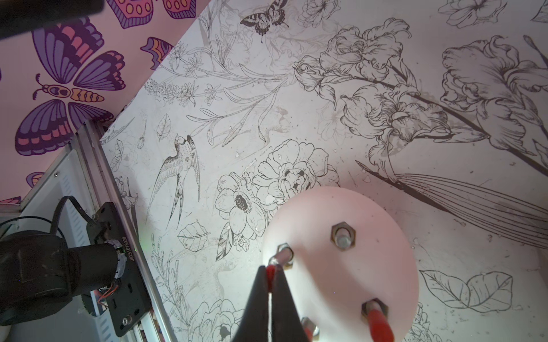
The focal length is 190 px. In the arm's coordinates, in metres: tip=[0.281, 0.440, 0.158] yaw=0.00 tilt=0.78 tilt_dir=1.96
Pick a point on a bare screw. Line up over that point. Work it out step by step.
Bare screw: pixel (284, 255)
Going straight down, the gripper lands at: (285, 265)
Offset right in the picture: about 0.000 m
Offset up in the picture: about 0.006 m
Picture right, in the arm's axes = (cos(yaw), sin(yaw)) = (cos(0.00), sin(0.00)) = (1.000, 0.000)
Picture up, in the arm's axes = (-sin(yaw), cos(yaw)) = (0.000, 1.000)
Move = offset right * picture right + offset up * picture up = 0.000 * (1.000, 0.000) + 0.006 * (0.000, 1.000) = (0.000, 0.006) m
New position = tip + move = (0.281, 0.440) + (0.000, 0.006) = (0.281, 0.446) m
Length of the move = sqrt(0.000^2 + 0.006^2) = 0.006 m
Already lined up (within 0.02 m)? 0.006 < 0.02, so yes
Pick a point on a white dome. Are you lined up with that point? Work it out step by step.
White dome: pixel (370, 266)
Going straight down, the gripper lands at: (285, 265)
Offset right in the picture: about 0.049 m
Offset up in the picture: about 0.002 m
Picture right, in the arm's axes = (cos(yaw), sin(yaw)) = (cos(0.00), sin(0.00)) = (1.000, 0.000)
Picture up, in the arm's axes = (-sin(yaw), cos(yaw)) = (0.000, 1.000)
Move = offset right * picture right + offset up * picture up = 0.049 * (1.000, 0.000) + 0.002 * (0.000, 1.000) = (0.049, 0.002) m
New position = tip + move = (0.281, 0.440) + (0.049, 0.002) = (0.330, 0.442) m
Length of the move = sqrt(0.049^2 + 0.002^2) = 0.049 m
Lined up (within 0.02 m)? 0.049 >= 0.02, so no
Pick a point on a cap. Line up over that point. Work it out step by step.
Cap: pixel (380, 324)
Going straight down, the gripper lands at: (285, 265)
Offset right in the picture: about 0.049 m
Offset up in the picture: about -0.019 m
Picture right, in the arm's axes = (cos(yaw), sin(yaw)) = (cos(0.00), sin(0.00)) = (1.000, 0.000)
Picture up, in the arm's axes = (-sin(yaw), cos(yaw)) = (0.000, 1.000)
Move = offset right * picture right + offset up * picture up = 0.049 * (1.000, 0.000) + (-0.019) * (0.000, 1.000) = (0.049, -0.019) m
New position = tip + move = (0.281, 0.440) + (0.049, -0.019) = (0.330, 0.421) m
Length of the move = sqrt(0.049^2 + (-0.019)^2) = 0.053 m
Already lined up (within 0.02 m)? 0.053 >= 0.02, so no
